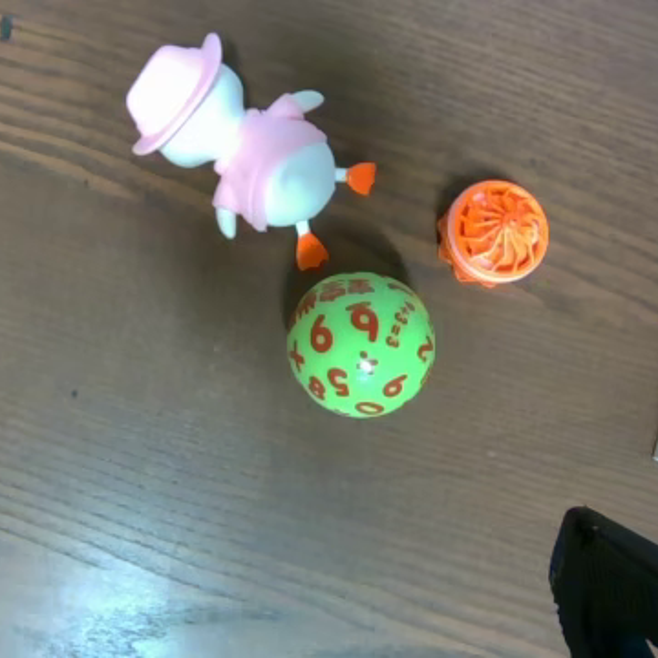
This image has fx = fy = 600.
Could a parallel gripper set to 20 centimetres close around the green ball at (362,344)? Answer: yes
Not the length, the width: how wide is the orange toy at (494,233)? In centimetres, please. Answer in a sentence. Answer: The orange toy at (494,233) is roughly 5.4 centimetres across.
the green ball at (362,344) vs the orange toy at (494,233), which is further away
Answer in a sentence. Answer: Of the green ball at (362,344) and the orange toy at (494,233), the more remote from the camera is the orange toy.
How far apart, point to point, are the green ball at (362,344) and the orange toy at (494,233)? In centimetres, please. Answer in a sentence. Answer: The green ball at (362,344) and the orange toy at (494,233) are 10.6 centimetres apart.
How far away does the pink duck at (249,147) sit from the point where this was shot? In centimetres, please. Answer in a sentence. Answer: Measured from the camera, the pink duck at (249,147) is 27.8 centimetres away.
